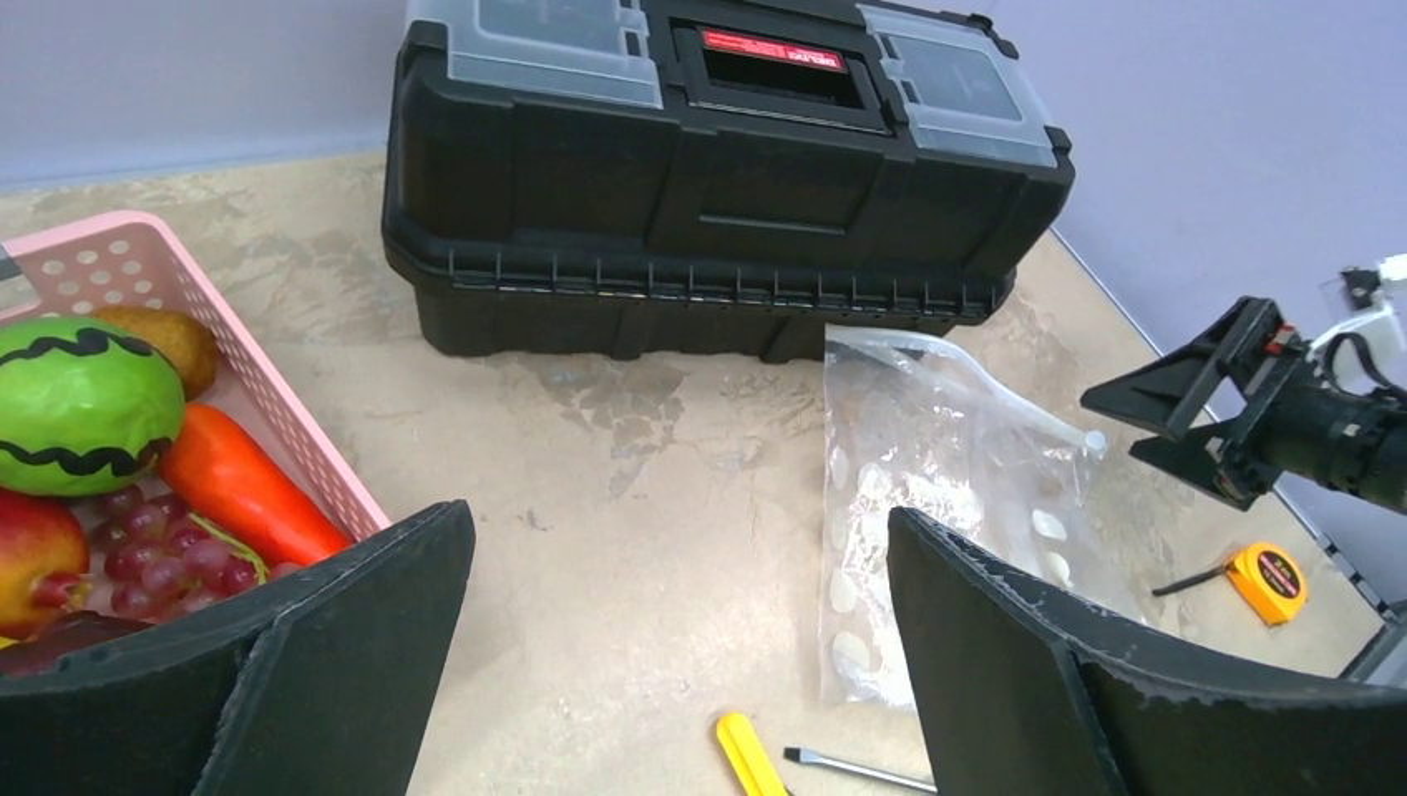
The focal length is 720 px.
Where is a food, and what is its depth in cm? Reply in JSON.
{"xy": [90, 385], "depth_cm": 30.1}
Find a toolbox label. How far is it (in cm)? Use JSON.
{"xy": [730, 42], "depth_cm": 41.1}
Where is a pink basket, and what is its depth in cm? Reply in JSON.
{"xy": [110, 257], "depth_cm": 38.3}
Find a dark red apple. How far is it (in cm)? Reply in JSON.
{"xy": [42, 531], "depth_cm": 31.3}
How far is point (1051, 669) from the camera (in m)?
0.08
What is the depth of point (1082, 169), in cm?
79.5
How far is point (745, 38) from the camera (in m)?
0.42
